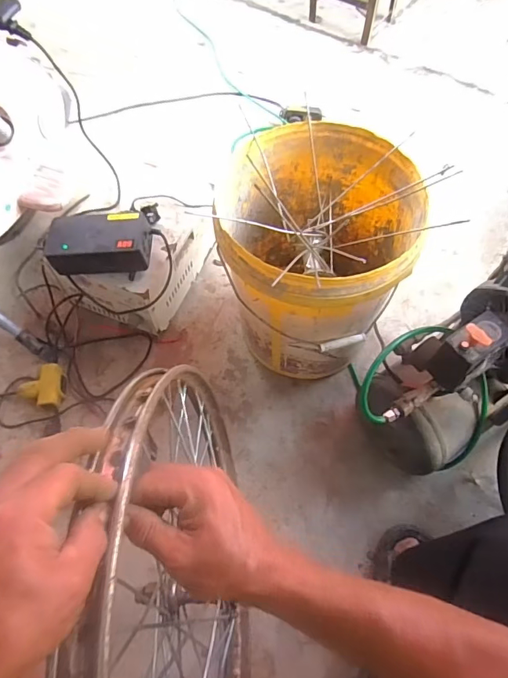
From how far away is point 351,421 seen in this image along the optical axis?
857 mm

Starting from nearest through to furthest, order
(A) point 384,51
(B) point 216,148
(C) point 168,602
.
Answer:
(C) point 168,602, (B) point 216,148, (A) point 384,51

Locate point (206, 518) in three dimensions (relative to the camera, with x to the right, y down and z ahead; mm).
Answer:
(-34, 126, 313)

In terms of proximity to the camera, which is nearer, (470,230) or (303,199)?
(303,199)

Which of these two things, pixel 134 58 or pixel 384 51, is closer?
pixel 134 58

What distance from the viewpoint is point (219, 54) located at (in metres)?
1.603

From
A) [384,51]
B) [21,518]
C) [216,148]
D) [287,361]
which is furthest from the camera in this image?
[384,51]

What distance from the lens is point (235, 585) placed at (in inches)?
11.99

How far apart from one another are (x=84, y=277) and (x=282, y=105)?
0.963 meters

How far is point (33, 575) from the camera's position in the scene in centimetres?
24.1

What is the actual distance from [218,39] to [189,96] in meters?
0.413

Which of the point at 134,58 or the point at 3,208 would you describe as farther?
the point at 134,58

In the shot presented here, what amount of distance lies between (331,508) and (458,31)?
2.100m

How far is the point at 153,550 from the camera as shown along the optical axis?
1.017ft

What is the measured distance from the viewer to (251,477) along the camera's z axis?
820 millimetres

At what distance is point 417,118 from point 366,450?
3.976ft

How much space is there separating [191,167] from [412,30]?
154.8cm

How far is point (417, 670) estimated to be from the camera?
0.889ft

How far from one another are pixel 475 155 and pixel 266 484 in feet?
4.075

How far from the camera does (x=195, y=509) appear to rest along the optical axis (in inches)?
12.42

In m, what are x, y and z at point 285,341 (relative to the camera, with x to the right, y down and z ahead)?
(0.054, 0.003, 0.755)

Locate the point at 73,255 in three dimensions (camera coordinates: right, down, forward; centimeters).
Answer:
(-30.9, -14.3, 76.2)

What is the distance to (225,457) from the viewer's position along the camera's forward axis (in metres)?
0.716
